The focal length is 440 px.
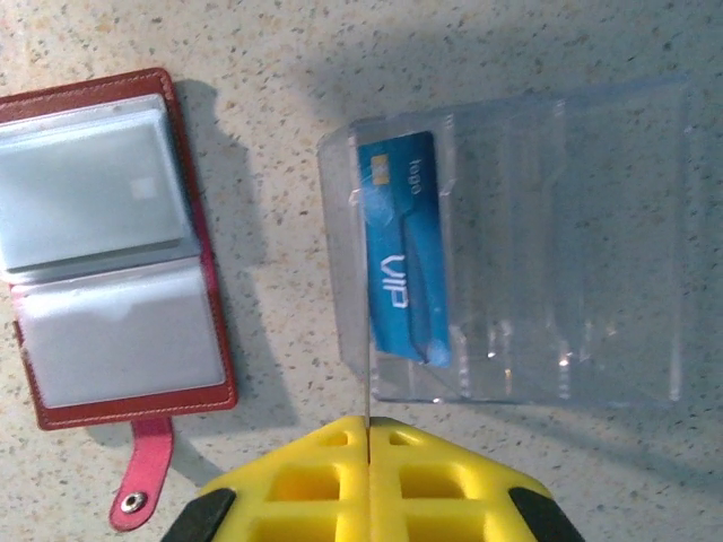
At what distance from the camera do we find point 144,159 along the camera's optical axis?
7.49 inches

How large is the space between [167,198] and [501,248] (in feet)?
0.488

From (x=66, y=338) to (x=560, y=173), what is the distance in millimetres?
241

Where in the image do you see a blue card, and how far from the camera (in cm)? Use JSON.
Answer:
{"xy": [401, 260], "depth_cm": 16.9}

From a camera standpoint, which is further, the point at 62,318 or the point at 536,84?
the point at 62,318

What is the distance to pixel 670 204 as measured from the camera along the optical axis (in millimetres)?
190

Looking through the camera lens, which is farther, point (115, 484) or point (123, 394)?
point (115, 484)

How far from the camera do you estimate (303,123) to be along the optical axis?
0.194m

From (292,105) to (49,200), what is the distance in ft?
0.382

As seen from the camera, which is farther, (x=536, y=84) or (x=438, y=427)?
(x=438, y=427)

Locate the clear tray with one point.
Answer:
(588, 248)

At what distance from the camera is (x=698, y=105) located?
183 millimetres

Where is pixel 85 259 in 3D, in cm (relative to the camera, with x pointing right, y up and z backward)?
(-12.7, 0.8, -20.1)

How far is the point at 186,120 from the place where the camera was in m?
0.198

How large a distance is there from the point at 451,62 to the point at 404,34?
0.023 metres

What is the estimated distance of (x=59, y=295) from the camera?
206mm

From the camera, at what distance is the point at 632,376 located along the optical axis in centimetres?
20.5

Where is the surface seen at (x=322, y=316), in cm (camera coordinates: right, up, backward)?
(-1.9, -2.0, -21.1)

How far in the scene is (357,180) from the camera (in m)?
0.193
